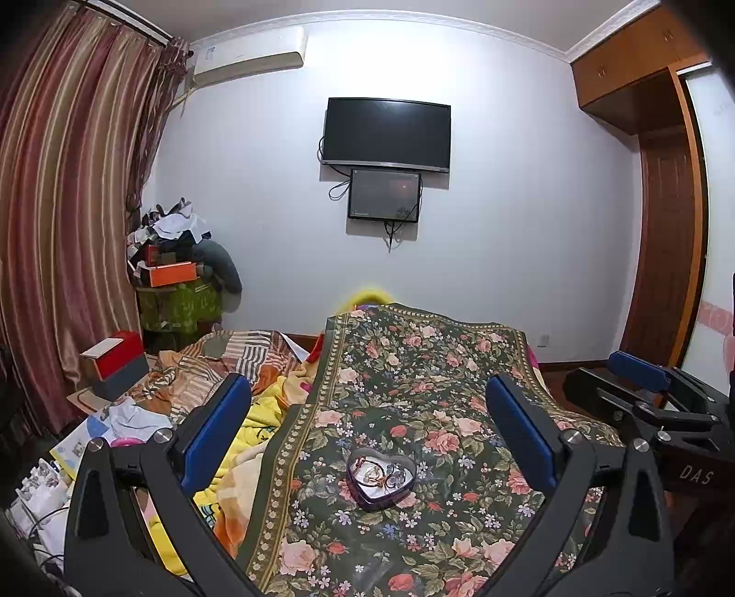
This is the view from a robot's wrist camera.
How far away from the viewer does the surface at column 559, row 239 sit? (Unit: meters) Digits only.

1.54

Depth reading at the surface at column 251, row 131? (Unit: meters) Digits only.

1.47

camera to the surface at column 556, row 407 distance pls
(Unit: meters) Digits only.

0.65

